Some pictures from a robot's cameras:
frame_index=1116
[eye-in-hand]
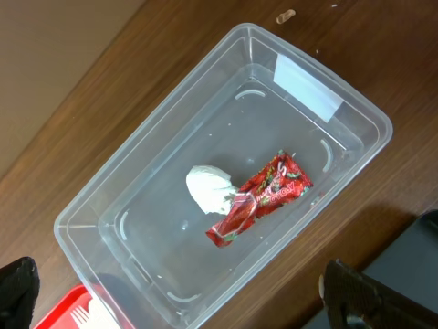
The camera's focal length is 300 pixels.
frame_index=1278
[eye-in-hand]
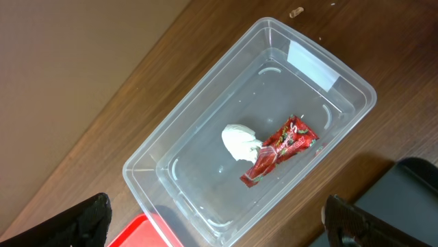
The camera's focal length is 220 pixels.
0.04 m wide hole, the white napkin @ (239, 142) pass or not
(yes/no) No.
